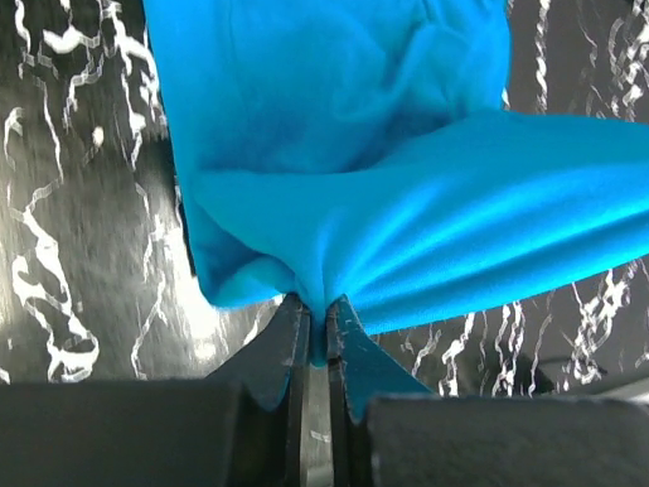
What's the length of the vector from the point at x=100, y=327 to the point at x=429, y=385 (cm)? 25.6 cm.
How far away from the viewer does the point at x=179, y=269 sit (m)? 0.296 m.
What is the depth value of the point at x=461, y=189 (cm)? 17.2 cm.
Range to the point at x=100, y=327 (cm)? 28.5 cm.
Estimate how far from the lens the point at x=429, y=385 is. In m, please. 0.077 m.
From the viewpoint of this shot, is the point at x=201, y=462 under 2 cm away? No.
